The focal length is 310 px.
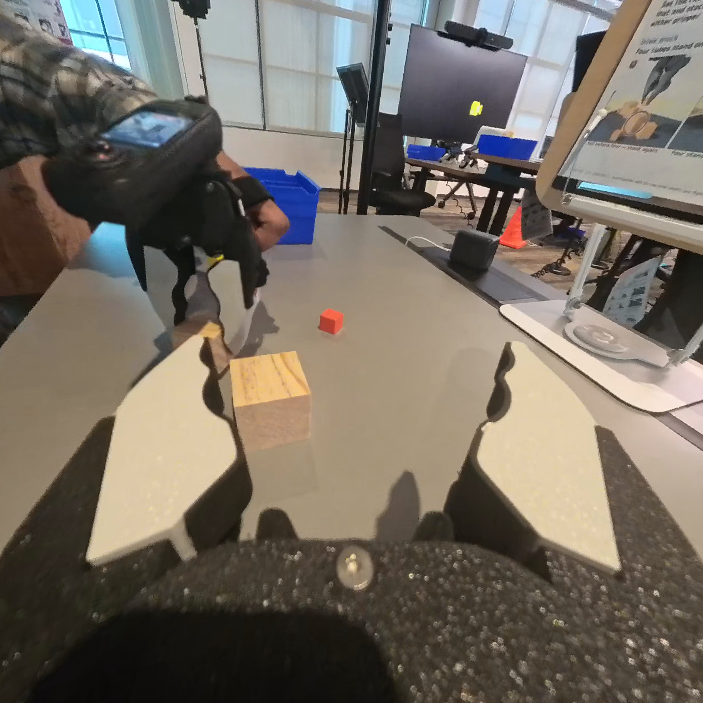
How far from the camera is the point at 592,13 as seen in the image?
4708 mm

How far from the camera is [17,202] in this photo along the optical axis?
2.052 ft

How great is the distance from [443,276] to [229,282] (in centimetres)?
41.1

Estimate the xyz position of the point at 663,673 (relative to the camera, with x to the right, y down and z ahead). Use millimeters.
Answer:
(43, 44, 42)

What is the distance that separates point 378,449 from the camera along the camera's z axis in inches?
9.59

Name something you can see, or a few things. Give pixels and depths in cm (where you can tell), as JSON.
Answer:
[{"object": "blue bin", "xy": [295, 202], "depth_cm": 55.9}, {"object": "small dark box", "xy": [473, 248], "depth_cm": 58.1}, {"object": "table", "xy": [407, 286], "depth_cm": 50.4}, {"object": "tiny red cube", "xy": [331, 321], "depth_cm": 36.0}, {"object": "stand", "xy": [592, 263]}, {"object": "small wooden cube", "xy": [209, 330]}]

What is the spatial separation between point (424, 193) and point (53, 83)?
2.793m

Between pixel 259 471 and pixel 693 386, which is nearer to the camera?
pixel 259 471

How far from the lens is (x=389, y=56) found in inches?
171.54

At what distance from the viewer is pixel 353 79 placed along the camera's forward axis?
5.645 feet

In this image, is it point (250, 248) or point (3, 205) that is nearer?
point (250, 248)

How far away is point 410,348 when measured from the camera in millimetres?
361

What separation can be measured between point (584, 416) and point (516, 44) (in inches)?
277.50

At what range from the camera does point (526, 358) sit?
0.106m

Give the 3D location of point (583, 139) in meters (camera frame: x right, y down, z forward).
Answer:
(0.271, -0.246, 0.357)

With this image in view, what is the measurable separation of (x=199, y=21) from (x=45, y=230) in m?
4.865

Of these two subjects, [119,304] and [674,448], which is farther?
[119,304]

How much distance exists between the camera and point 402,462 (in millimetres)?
236
